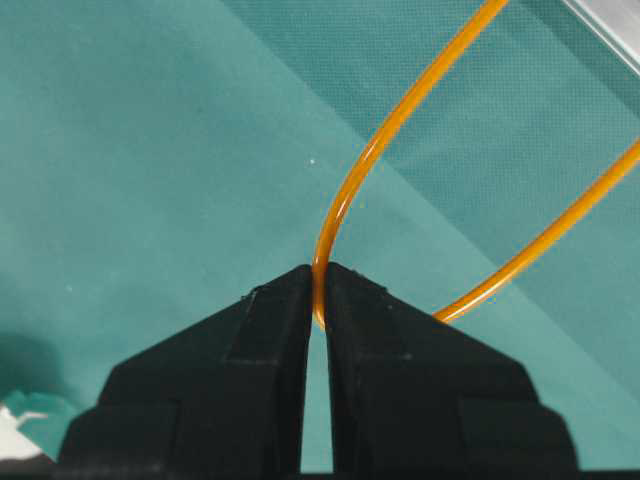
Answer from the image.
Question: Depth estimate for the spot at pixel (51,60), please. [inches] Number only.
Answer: 11.6

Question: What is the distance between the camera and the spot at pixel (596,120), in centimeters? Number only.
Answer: 24.1

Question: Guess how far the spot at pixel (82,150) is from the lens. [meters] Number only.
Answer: 0.310

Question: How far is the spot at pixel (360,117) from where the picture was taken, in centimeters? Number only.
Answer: 27.0

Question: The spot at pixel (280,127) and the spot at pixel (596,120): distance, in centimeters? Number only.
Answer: 12.7

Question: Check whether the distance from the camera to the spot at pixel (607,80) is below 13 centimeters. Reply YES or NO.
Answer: NO

